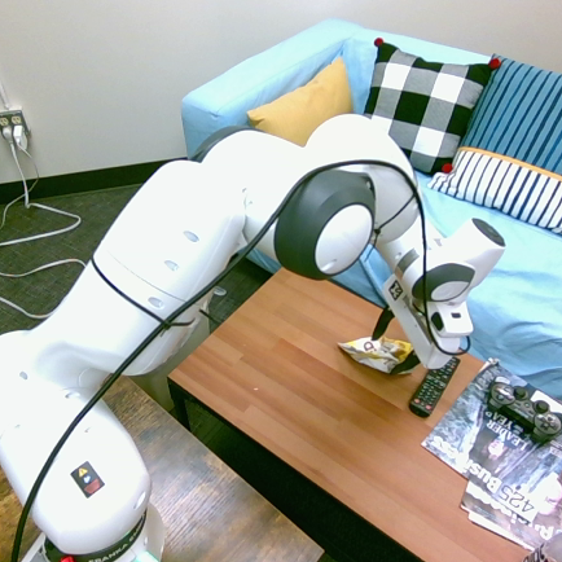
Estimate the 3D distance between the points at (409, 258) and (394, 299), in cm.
22.1
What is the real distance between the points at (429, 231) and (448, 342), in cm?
20.4
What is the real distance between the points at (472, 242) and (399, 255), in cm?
10.9
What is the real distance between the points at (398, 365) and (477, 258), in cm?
28.7
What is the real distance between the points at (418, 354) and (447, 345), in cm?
6.6
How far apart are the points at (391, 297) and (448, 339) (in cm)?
16.1
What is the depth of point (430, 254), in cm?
76.5
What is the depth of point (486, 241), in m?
0.772
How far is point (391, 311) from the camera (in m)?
1.003
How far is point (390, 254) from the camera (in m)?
0.810
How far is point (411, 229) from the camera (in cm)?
60.0
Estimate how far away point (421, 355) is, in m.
0.909
